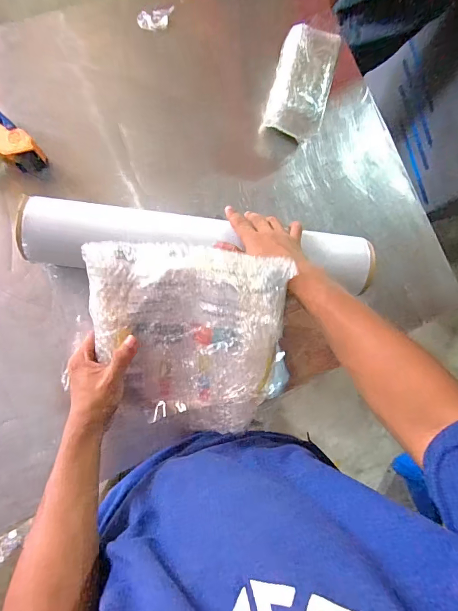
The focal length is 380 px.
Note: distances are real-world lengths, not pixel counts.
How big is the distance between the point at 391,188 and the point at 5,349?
715mm

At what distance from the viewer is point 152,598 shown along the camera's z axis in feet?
0.947

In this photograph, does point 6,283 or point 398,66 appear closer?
point 6,283

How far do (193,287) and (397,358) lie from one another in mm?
238

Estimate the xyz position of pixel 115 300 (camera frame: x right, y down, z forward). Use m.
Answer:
(-0.140, -0.006, 0.471)

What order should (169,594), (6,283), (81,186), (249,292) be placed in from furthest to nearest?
(81,186)
(6,283)
(249,292)
(169,594)

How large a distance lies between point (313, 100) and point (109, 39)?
372 mm

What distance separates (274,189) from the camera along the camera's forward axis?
0.674 meters

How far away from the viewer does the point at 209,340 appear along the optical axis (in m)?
0.475

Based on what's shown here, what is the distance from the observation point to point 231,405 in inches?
19.08

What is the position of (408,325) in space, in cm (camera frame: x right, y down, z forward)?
(33.1, 3.7, 70.1)

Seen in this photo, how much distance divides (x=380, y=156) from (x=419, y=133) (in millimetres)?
606

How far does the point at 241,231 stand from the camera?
20.79 inches

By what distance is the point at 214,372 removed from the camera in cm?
48.3

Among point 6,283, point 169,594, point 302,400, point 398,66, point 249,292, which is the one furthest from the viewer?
point 302,400

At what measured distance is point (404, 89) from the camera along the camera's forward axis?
1.134 m

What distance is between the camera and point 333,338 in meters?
0.434

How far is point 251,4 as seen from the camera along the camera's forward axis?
0.698 m

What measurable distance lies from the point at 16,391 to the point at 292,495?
0.470 m

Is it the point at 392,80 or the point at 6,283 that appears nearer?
the point at 6,283

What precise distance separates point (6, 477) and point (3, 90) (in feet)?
2.077

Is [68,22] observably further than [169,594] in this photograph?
Yes

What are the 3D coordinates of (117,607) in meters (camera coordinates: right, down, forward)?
(-0.084, 0.229, 0.289)
